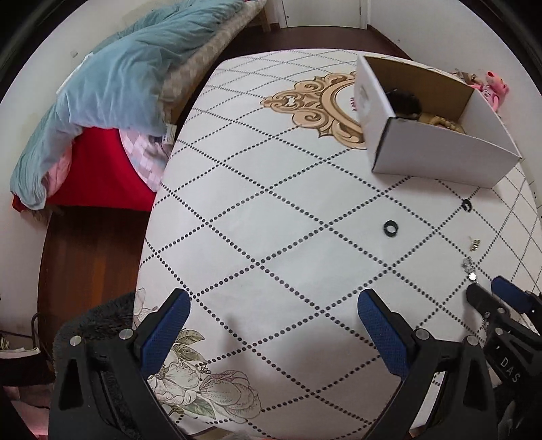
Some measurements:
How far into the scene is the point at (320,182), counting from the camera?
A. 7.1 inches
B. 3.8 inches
A
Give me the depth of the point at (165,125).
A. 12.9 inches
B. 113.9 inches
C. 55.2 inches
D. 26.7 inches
A
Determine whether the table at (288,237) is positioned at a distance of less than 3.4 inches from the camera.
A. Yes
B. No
B
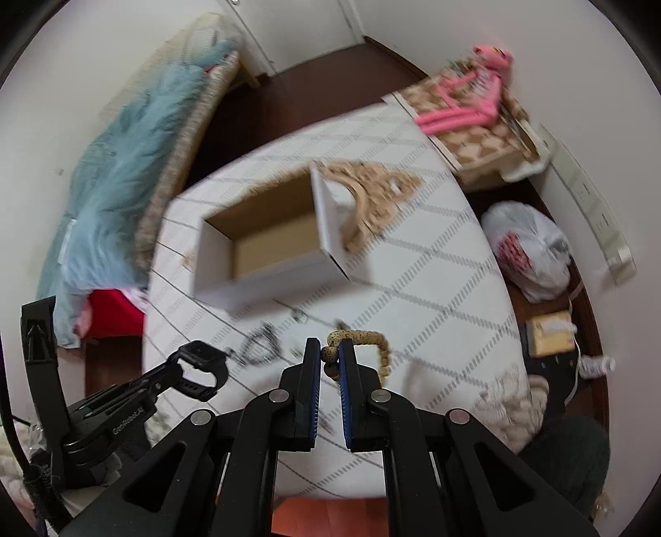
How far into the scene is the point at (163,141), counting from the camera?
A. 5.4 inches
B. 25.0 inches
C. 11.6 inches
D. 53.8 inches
B
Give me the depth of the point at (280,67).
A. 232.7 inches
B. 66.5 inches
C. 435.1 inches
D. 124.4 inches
B
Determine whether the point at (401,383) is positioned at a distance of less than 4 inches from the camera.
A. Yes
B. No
B
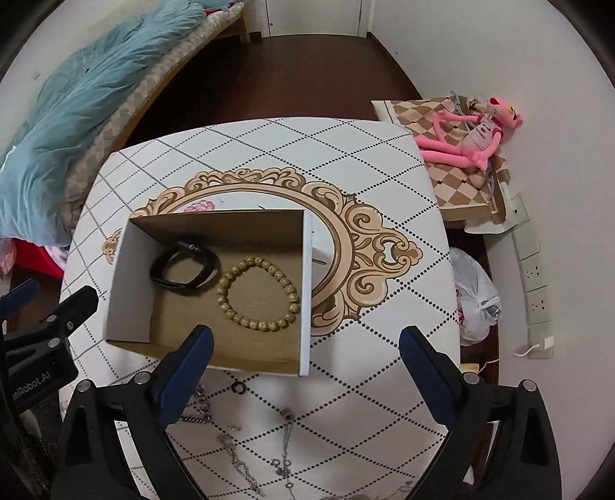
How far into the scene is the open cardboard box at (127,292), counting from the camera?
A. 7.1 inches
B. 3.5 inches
A
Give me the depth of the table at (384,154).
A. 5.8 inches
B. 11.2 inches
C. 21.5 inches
B
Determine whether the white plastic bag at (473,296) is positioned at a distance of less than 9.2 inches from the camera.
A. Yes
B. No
B
